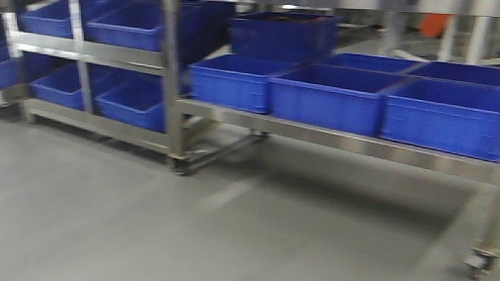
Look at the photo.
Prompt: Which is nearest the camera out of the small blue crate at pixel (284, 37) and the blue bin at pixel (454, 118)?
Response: The blue bin.

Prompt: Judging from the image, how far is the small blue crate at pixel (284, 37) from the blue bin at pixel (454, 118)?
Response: 95.0 cm.

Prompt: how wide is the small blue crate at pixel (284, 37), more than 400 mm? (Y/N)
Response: N.

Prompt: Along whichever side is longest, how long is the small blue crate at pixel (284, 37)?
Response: 49.8 cm.

